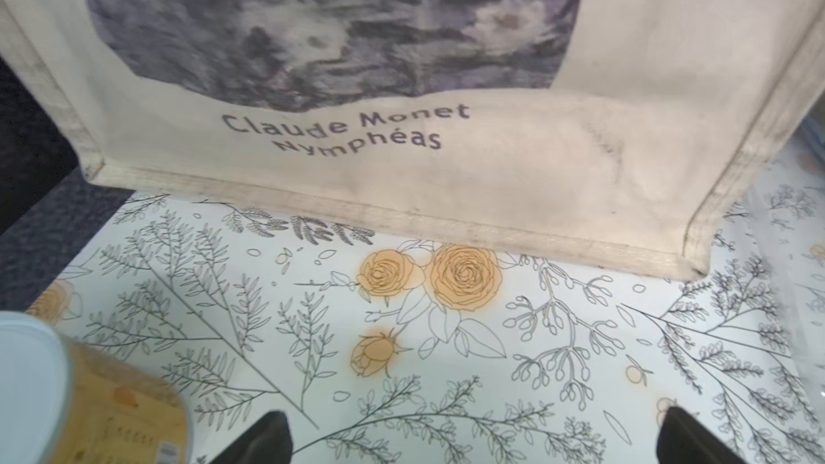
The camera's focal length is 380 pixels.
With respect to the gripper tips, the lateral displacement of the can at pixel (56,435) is 11.0 cm to the left.
